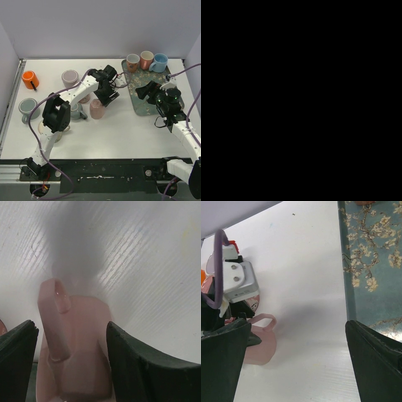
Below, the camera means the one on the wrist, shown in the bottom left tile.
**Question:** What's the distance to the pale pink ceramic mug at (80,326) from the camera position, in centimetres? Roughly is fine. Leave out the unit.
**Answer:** 15

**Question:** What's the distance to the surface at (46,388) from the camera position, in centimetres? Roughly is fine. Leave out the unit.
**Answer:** 13

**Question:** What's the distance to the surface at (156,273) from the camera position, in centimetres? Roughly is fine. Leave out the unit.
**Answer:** 19

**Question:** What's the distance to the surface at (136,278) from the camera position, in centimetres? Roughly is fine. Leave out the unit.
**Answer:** 20

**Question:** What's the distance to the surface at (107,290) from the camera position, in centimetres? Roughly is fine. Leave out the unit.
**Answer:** 20

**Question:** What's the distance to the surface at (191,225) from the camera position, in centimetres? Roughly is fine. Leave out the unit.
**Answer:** 17

